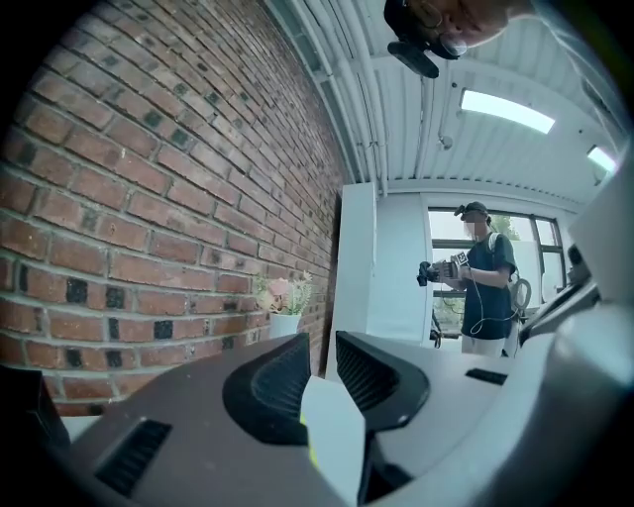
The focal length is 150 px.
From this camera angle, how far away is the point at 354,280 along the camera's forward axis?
3.270ft

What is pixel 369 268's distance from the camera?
0.98m

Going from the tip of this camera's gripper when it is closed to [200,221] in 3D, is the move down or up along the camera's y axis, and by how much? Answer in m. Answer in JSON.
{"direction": "up", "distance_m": 0.133}

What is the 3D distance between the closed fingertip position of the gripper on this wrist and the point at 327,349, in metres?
1.23

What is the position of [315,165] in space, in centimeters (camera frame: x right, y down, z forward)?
(-1.8, -55.2, 83.8)

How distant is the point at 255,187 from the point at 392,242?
212.7cm

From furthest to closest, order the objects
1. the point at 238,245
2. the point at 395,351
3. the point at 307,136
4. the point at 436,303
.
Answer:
the point at 436,303 → the point at 307,136 → the point at 238,245 → the point at 395,351

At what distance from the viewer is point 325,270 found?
1.03m

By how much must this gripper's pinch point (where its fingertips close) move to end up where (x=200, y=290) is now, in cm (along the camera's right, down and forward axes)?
(-28.4, 2.9, 18.3)

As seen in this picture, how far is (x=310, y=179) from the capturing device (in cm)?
78.7

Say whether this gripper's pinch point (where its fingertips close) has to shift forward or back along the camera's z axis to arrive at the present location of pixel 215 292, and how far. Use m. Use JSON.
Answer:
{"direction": "forward", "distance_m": 0.219}

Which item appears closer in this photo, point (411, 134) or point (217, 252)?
point (217, 252)

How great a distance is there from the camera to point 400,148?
1.58m

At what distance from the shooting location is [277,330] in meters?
0.31

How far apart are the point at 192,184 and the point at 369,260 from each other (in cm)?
98.6

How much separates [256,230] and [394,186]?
99.72 inches

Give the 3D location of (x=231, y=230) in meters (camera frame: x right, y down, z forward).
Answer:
(-0.237, -0.069, 0.371)

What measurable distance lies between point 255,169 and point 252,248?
0.26 meters

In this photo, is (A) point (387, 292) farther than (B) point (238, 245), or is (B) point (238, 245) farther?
(A) point (387, 292)

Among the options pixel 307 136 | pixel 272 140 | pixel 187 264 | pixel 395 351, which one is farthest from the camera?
pixel 307 136

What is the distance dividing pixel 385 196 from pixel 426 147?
91.2 cm

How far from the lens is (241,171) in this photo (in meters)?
0.38

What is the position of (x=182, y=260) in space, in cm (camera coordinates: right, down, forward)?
(-29.0, 1.1, 25.6)

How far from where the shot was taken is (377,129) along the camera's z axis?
1107mm

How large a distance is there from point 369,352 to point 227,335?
433 millimetres

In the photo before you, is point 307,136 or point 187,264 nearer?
point 187,264

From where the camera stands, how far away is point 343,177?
1.44 m
